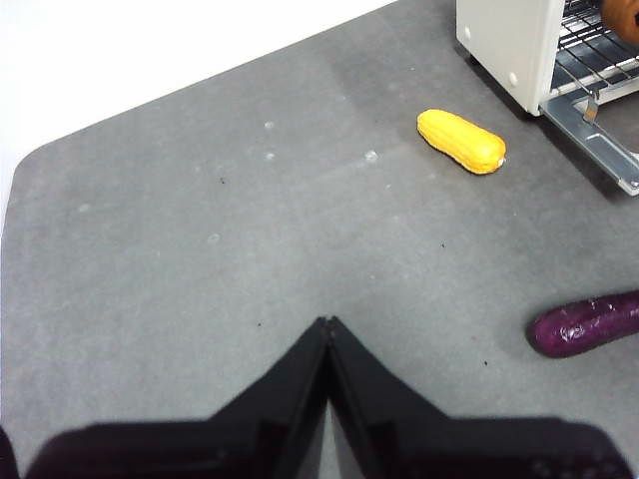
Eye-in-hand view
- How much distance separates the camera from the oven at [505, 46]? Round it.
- Maybe 0.54 meters.
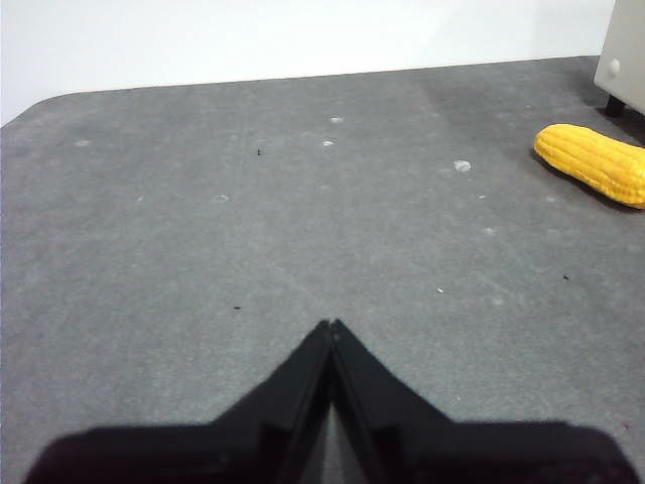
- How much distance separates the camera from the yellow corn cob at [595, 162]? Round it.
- Maybe 0.37 meters.
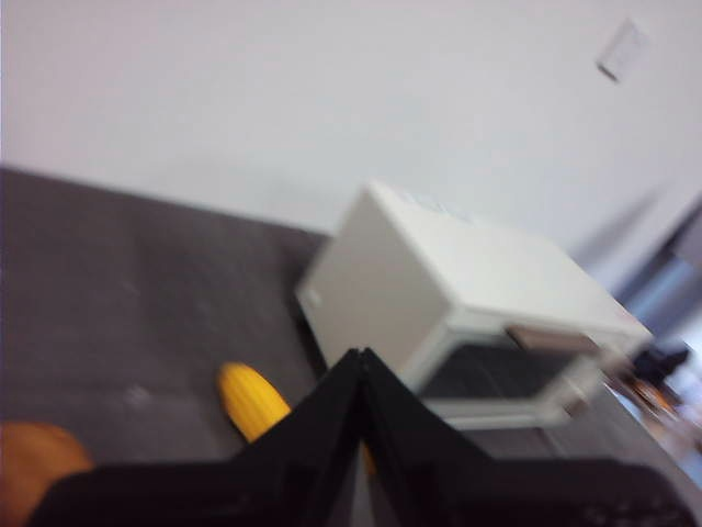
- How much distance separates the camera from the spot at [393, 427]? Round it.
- Maybe 0.09 meters.
